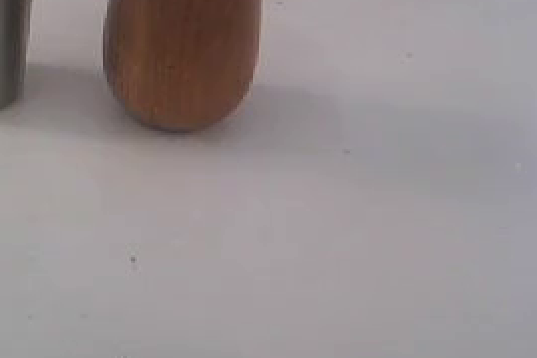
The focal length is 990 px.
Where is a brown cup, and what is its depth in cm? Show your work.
Position in the image: (182, 27)
Opposite edges: (105, 32), (260, 32)
Size in pixels = 260 - 105 = 155 px
Physical size ≈ 7.4 cm
Distance from the camera = focal length * physical size / size in pixels = 990 * 7.4 / 155 = 47.3 cm
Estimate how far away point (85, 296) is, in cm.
38.6
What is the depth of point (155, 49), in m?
0.46
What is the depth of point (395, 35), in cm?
61.2
